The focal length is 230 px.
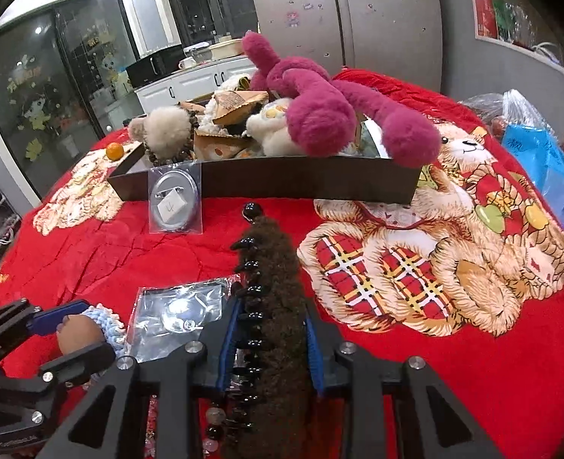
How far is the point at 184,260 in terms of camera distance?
0.534ft

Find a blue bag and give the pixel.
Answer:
[540, 161]

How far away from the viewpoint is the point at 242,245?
11.4 cm

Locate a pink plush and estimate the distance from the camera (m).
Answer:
(320, 111), 0.116 m

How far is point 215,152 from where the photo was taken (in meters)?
0.190

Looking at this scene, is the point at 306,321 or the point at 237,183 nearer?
the point at 306,321

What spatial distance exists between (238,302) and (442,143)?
10.51 inches

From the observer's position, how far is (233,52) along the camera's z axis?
1.348m

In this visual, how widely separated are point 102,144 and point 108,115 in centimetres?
161.6

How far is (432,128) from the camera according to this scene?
118 mm

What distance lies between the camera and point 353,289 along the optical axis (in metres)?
0.129

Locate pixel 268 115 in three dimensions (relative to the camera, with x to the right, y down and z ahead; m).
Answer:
(-0.009, -0.087, 0.162)

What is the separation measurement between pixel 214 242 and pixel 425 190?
0.601 ft

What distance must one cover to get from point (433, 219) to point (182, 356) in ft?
0.599

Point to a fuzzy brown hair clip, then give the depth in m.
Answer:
[270,267], 0.106 m

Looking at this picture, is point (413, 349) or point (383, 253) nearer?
point (413, 349)

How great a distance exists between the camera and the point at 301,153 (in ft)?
0.525

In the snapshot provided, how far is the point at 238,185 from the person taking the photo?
0.625 feet

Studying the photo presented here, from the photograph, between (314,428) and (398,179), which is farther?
(398,179)

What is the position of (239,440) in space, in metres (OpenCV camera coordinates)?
(-0.016, 0.087, 0.065)
